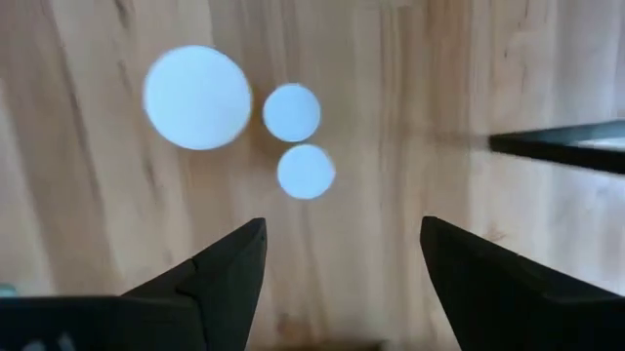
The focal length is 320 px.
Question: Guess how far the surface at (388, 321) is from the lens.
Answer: ~23.8 cm

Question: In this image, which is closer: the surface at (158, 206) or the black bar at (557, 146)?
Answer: the black bar at (557, 146)

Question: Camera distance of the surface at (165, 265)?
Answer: ~21.9 cm

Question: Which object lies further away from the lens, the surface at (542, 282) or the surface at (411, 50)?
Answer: the surface at (411, 50)

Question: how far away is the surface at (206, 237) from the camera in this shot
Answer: ~21.7 cm

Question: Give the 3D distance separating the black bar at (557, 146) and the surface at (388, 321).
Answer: ~16.5 cm

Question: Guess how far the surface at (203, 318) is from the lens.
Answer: ~6.0 cm

